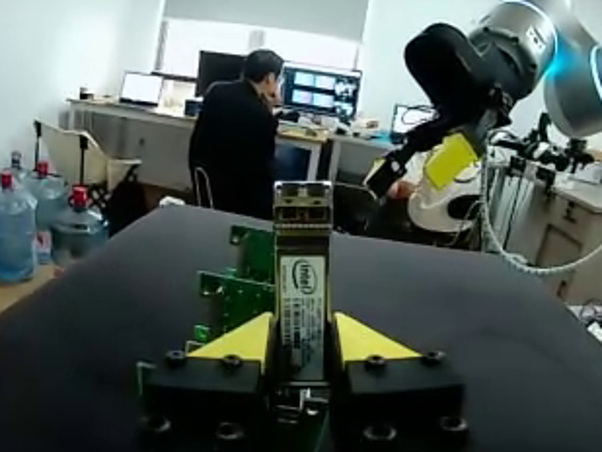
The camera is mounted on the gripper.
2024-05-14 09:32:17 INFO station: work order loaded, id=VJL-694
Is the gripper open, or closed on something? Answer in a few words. Closed on a metal module
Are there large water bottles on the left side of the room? Yes, there are several large bluish water bottles on the left.
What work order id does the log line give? The log line gives the work order id as VJL-694.
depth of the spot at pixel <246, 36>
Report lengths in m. 2.904 metres
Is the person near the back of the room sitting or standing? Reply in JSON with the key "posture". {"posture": "sitting"}
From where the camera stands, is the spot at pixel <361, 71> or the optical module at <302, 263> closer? The optical module at <302, 263>
